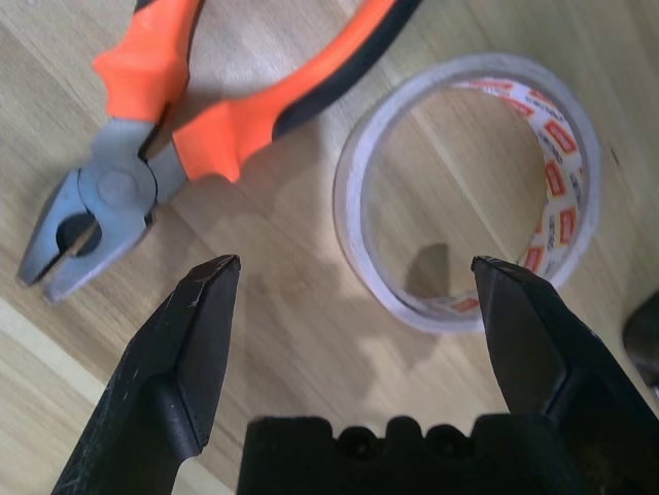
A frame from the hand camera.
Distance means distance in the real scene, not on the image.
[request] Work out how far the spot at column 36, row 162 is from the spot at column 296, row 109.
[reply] approx. 7.5cm
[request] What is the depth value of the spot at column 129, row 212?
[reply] approx. 10.8cm
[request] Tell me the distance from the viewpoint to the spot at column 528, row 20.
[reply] approx. 13.3cm
